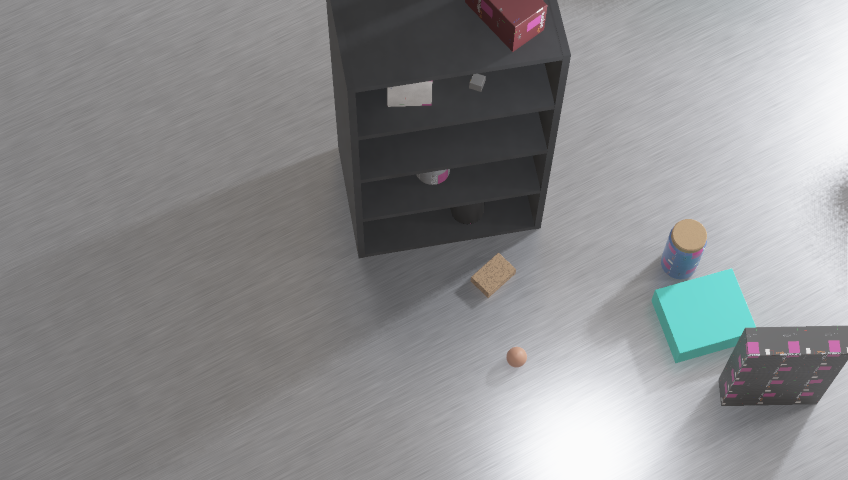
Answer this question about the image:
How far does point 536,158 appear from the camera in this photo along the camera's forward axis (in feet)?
10.35

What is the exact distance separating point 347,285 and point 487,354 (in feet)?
1.01

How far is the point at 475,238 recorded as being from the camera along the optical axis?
130.57 inches

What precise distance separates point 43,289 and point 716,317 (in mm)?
1310

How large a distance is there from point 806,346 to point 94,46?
5.211 feet

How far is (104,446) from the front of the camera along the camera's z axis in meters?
3.14

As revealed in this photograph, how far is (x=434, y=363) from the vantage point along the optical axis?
3211mm

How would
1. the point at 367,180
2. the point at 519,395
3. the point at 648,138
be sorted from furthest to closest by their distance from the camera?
the point at 648,138 → the point at 519,395 → the point at 367,180

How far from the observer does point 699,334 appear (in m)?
3.18

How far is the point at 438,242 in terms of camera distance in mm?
3301

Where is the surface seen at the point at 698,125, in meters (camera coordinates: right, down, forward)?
(0.565, -0.236, 3.428)

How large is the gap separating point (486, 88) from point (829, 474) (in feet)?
3.25

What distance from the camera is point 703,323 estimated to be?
3.19 m

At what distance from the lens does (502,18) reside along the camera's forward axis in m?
2.66

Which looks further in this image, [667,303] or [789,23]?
[789,23]

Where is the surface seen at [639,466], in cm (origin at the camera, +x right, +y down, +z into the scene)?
(40.5, 42.6, 313.1)

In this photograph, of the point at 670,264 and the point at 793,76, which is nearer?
the point at 670,264

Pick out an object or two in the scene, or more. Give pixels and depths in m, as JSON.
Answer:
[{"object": "ball", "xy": [516, 357], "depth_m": 3.176}, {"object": "box", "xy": [783, 365], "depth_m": 2.976}]
